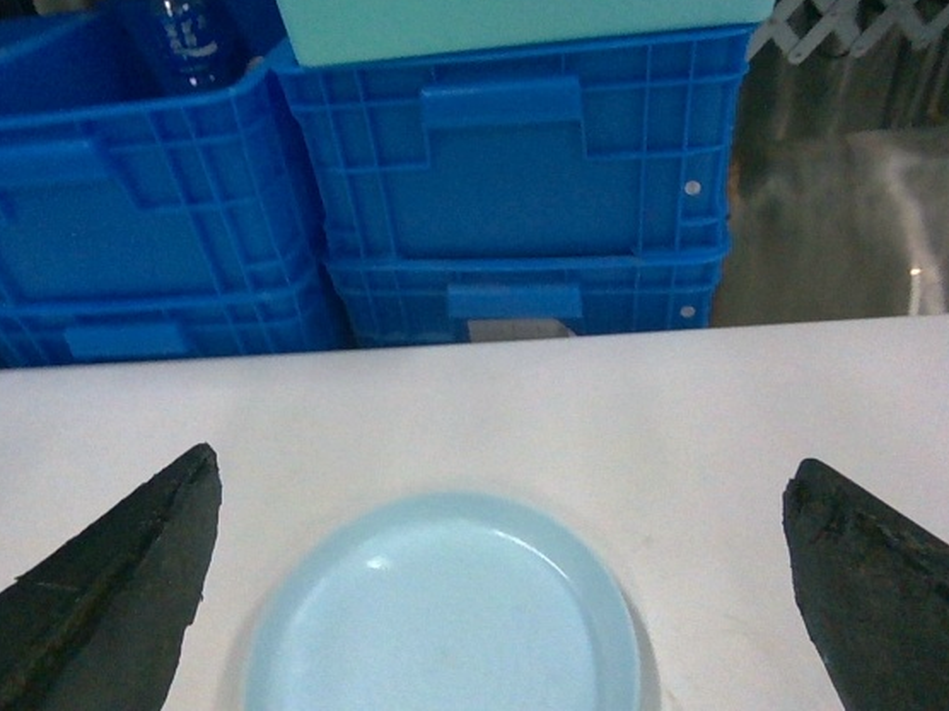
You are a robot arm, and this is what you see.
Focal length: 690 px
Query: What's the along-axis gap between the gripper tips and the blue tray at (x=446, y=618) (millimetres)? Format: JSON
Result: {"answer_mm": 146}
